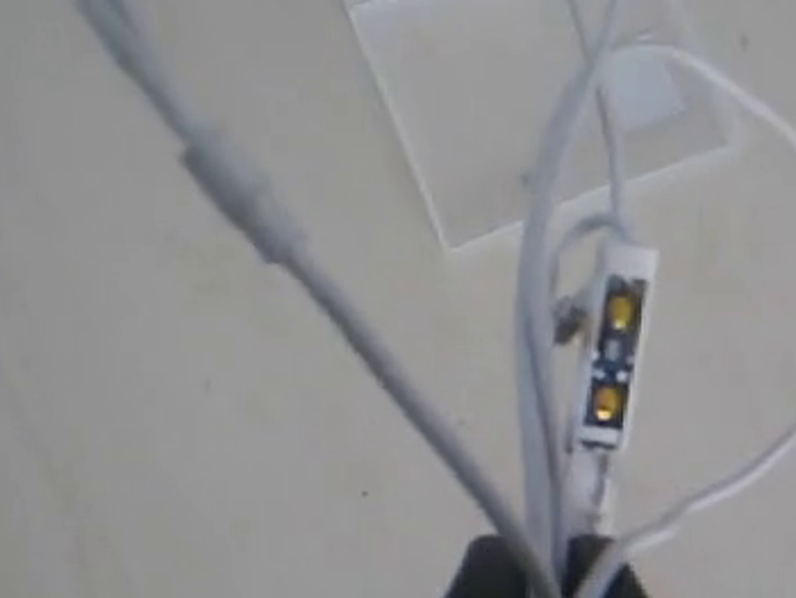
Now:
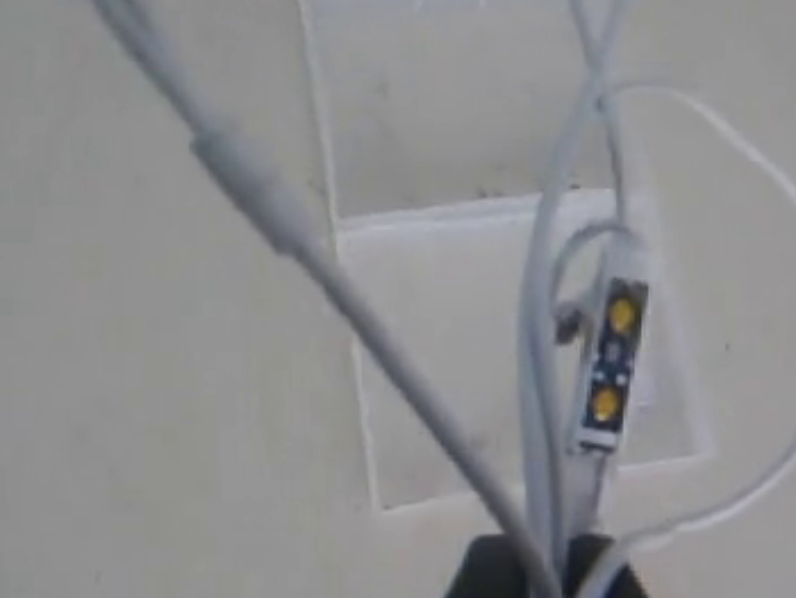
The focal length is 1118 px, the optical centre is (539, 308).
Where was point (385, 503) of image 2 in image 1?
[452, 240]
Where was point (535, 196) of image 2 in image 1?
out of view
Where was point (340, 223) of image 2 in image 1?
out of view
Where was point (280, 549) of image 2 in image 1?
[365, 300]
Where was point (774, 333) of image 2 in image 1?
[782, 17]
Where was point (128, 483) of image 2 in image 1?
[219, 269]
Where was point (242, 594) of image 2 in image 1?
[341, 344]
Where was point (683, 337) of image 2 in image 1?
[694, 39]
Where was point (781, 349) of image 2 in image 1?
[791, 31]
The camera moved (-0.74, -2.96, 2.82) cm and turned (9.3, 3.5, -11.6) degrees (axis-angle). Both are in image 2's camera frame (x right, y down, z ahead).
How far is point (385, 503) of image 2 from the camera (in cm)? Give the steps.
Match in image 1: (452, 240)
Lens distortion: small
With the camera's turn undone = (452, 240) rotated by (-9.3, -3.5, 11.6) degrees = (380, 398)
Disparity in y = 398 − 503 = -105 px
Pixels from centre = 398 − 308 = 90 px
Depth = (focal length × move down − pixels from centre × move ahead) / disparity = (1118 × (-2.96) − 90 × 2.82) / (-105) = (-3309.28 − 253.8) / (-105) = -3563.08 / (-105) = 33.9 cm
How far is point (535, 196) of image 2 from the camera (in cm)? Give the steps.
Match in image 1: out of view, so can't triangulate
Estimated depth ≈ 39.2 cm
